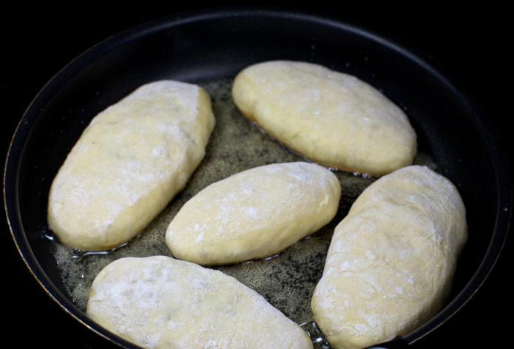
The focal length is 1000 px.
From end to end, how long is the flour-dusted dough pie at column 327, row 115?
11.0 centimetres.
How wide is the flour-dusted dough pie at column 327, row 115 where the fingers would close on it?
5.2 centimetres.
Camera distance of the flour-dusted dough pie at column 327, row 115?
56.6 centimetres.
